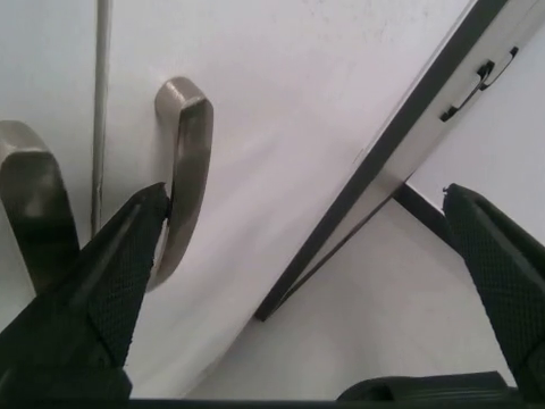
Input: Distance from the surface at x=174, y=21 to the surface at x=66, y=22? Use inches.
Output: It comes to 1.2 in.
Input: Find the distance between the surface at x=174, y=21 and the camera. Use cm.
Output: It's about 10.4 cm away.
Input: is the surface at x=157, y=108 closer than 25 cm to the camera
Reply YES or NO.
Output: YES
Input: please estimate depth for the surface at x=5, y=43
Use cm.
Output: That's 7.5 cm.
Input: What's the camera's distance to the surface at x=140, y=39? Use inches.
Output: 3.9 in.
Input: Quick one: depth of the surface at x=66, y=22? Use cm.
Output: Close to 8.1 cm.
